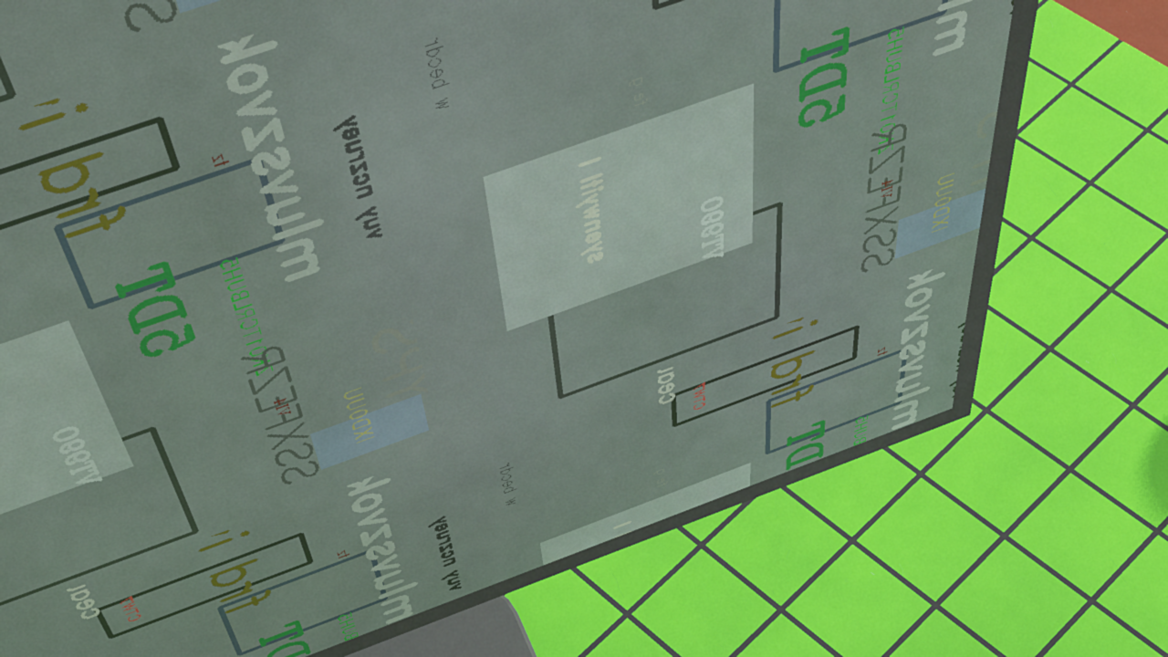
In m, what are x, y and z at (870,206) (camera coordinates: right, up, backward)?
(0.090, 0.038, -0.640)

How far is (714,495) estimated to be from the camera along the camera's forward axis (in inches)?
29.12

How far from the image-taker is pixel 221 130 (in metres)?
0.506

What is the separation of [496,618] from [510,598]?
1.9cm

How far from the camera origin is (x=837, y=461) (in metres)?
0.757

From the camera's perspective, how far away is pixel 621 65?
545 millimetres

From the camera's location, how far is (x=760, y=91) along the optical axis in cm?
57.6

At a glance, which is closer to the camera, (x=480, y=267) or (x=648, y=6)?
(x=648, y=6)

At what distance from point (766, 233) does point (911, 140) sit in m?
0.052

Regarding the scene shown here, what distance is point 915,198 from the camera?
0.646 metres

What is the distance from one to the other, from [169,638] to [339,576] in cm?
5.9

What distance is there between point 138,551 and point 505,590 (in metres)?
0.155

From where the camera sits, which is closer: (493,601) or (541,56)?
(541,56)

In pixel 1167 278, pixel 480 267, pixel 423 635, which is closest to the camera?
pixel 480 267

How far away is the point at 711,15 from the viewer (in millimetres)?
544

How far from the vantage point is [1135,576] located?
0.885m

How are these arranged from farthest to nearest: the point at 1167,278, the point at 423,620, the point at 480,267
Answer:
the point at 1167,278, the point at 423,620, the point at 480,267

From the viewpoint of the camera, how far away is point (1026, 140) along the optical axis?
3.396 feet

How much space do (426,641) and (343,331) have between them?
320 mm

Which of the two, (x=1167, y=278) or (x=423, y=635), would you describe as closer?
(x=423, y=635)

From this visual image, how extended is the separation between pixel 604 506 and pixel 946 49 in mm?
213

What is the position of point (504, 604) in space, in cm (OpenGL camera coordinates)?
(-3.5, -12.0, -88.4)

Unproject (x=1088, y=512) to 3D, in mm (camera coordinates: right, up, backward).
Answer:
(224, -82, -905)
